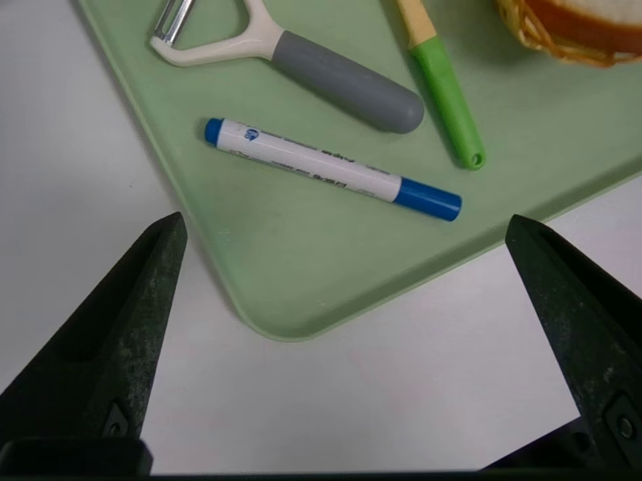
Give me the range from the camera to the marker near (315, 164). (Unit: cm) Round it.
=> 23cm
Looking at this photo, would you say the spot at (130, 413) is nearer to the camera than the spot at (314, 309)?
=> yes
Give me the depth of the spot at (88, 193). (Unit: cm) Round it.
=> 23cm
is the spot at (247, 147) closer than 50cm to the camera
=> yes
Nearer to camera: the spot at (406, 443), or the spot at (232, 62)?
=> the spot at (232, 62)
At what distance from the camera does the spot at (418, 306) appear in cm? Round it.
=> 27cm
